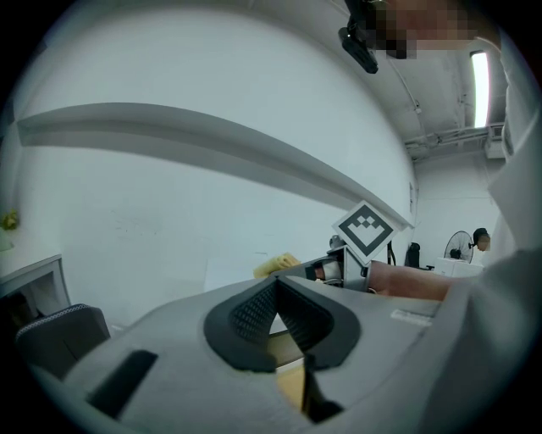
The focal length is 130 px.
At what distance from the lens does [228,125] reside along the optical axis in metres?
0.429

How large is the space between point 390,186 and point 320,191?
0.985 metres

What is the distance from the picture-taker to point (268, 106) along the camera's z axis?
0.456 meters

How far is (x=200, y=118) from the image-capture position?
38.0 centimetres

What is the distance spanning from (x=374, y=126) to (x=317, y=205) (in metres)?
1.131

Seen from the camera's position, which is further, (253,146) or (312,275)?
(253,146)

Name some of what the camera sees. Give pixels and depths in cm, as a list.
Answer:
- cloth (275, 264): 18.9 cm

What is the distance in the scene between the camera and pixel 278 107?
47.7 cm

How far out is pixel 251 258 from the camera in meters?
0.610

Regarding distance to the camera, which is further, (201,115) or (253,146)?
(253,146)

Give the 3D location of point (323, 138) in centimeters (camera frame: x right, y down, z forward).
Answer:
(26.9, -41.2, 59.6)

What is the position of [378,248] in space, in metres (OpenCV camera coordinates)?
(0.122, 0.038, 0.121)

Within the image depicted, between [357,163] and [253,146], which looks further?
[357,163]

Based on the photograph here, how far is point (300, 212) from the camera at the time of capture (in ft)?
2.408

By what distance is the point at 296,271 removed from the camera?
16.7cm

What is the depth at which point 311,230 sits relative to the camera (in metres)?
0.772

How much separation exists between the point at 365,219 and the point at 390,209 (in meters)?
1.577

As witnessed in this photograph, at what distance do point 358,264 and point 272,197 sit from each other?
56.0 centimetres
